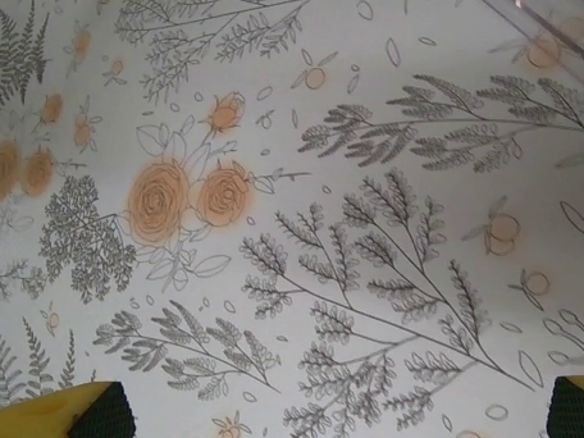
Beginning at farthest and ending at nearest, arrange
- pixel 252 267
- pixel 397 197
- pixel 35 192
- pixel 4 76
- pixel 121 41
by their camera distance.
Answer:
pixel 4 76, pixel 35 192, pixel 121 41, pixel 252 267, pixel 397 197

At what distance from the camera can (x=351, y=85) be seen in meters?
0.20

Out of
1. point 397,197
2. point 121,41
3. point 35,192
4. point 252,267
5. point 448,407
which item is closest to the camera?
point 448,407

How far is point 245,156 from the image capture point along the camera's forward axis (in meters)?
0.22

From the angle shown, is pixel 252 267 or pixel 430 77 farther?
pixel 252 267

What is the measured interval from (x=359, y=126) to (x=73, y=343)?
18.3 centimetres

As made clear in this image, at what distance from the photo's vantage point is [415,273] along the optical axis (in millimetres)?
171

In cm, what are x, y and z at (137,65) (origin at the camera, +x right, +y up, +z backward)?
(-8.2, 8.2, -27.4)

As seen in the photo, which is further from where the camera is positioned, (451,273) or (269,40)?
(269,40)

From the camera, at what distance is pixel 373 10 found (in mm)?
198

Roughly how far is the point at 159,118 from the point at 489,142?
0.540ft

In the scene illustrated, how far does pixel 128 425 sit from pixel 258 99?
0.16m

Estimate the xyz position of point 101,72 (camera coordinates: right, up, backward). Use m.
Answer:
(-0.107, 0.083, -0.290)

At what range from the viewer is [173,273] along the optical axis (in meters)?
0.23

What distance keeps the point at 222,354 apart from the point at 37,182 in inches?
6.80

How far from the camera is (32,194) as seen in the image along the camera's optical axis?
307mm

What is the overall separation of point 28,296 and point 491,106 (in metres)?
0.26

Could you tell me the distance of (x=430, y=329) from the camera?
0.540 ft

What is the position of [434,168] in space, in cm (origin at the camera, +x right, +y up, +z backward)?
(5.0, 1.8, -17.3)

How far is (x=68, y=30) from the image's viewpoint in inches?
12.48

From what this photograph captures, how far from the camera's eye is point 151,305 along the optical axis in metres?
0.24

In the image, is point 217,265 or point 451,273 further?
point 217,265

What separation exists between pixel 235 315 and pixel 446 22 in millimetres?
142
